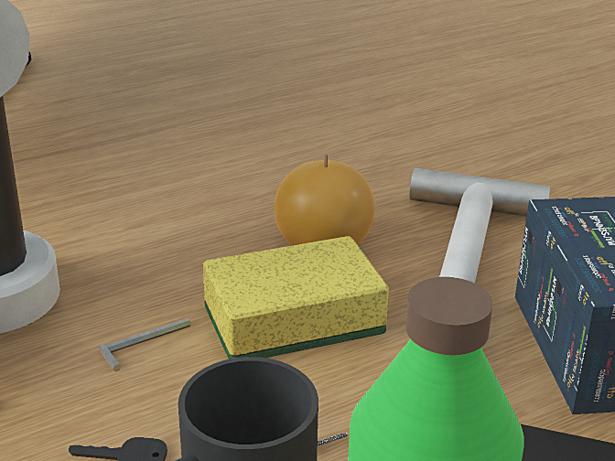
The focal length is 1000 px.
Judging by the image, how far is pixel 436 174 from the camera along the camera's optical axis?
0.814 m

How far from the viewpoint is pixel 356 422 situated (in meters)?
0.383

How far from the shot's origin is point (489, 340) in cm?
66.7

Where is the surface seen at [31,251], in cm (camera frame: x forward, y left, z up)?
(68.8, 18.9, -1.5)

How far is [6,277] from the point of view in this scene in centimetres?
66.0

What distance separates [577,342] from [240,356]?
20.9 cm

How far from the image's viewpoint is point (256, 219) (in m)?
0.800

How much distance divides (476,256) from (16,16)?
0.351 meters

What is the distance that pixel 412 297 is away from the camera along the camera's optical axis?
0.356 m

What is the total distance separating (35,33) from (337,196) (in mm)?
594

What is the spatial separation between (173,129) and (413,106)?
0.239m

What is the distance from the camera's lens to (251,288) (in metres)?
0.648

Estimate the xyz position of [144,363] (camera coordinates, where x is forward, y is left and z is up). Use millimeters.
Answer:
(641, 104, -85)

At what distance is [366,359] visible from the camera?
25.51 inches
